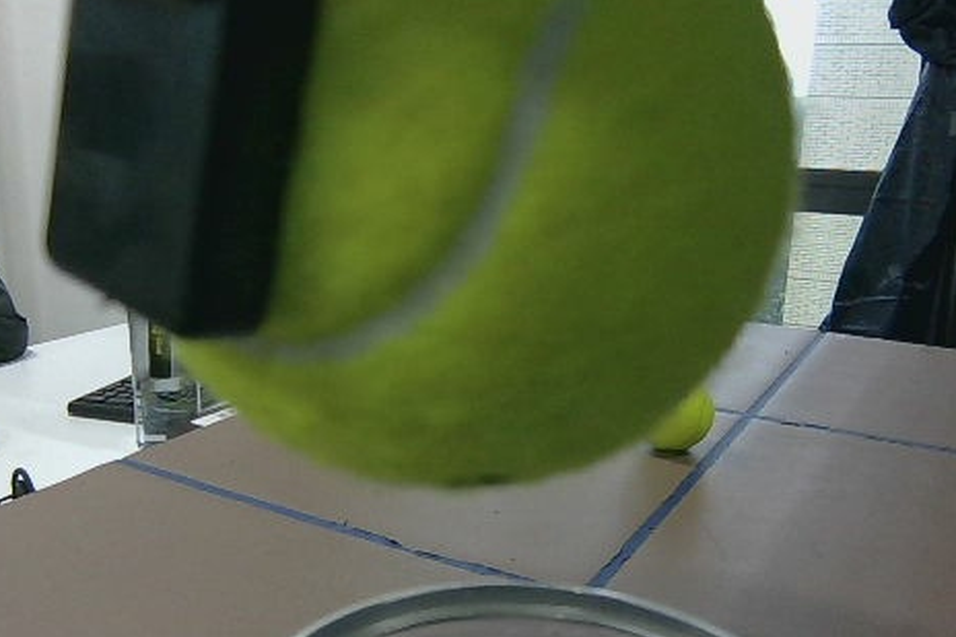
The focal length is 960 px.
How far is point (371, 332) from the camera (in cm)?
10.4
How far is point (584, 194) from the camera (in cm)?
10.1
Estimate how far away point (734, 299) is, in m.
0.11
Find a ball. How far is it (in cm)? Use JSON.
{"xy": [538, 198], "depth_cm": 10.0}
